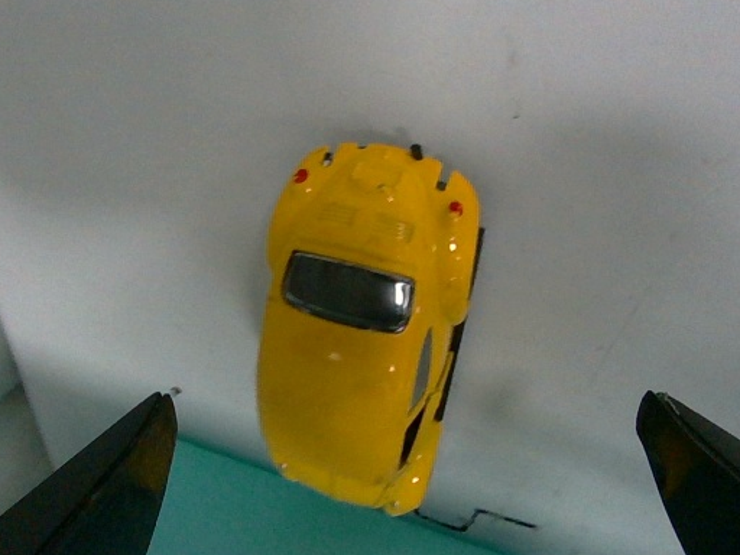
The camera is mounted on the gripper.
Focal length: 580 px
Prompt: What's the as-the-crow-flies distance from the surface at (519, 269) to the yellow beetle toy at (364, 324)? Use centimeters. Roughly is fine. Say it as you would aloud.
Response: four centimetres

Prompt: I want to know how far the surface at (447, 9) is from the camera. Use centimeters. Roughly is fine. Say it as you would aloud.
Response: eleven centimetres

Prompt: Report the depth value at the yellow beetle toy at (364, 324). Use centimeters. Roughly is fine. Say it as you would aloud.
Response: eleven centimetres

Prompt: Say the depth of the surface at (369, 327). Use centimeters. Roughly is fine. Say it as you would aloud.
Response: eleven centimetres

